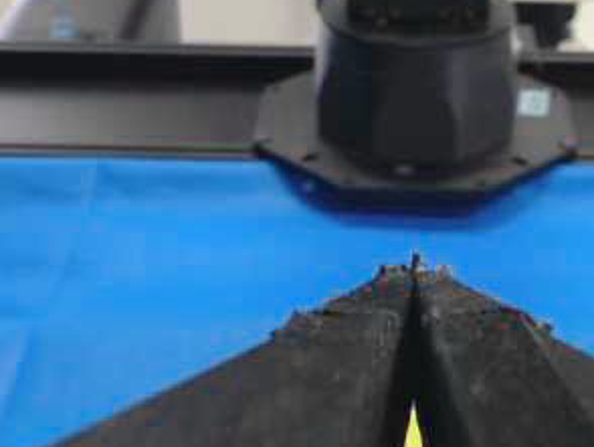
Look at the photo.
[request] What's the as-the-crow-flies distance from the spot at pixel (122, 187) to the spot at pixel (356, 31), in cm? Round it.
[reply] 18 cm
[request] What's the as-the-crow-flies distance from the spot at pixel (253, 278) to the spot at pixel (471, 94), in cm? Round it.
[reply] 18 cm
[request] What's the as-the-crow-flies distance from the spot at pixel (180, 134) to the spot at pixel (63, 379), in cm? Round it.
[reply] 29 cm
